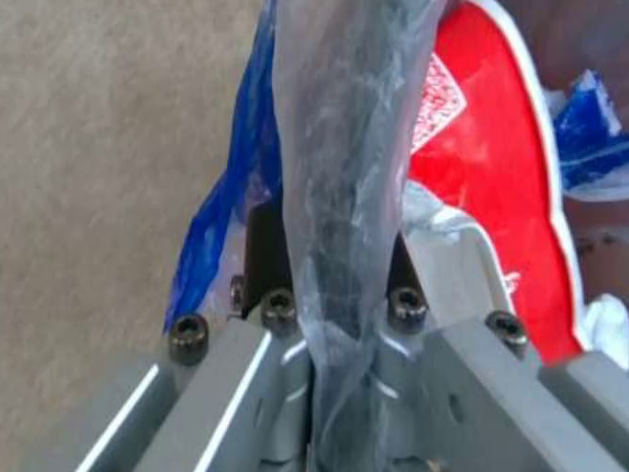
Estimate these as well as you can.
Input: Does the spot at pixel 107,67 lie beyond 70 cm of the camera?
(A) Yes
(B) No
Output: B
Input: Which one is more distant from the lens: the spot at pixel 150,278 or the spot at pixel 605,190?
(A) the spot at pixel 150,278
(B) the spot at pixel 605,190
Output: A
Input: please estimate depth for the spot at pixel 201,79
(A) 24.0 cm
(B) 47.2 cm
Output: B
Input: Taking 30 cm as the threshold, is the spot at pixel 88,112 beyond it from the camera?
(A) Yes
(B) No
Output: A
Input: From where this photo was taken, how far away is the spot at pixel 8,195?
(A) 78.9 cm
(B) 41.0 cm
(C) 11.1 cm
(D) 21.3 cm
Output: B
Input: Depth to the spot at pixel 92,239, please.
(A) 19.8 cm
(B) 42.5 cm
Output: B
